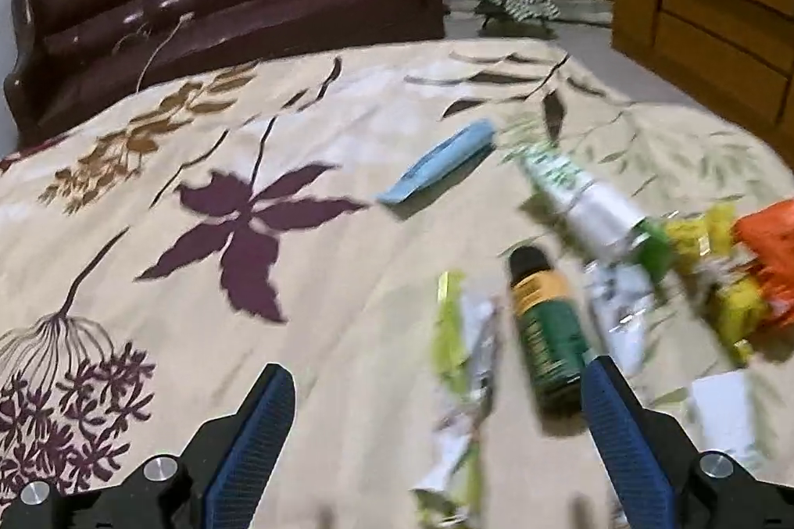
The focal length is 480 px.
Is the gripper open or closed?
The gripper is open.
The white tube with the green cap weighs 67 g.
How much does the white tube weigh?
67 g
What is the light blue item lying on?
It is lying on the cream sheet with a leaf and flower pattern.
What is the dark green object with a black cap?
A small bottle
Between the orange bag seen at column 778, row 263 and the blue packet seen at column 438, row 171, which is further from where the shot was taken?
the blue packet
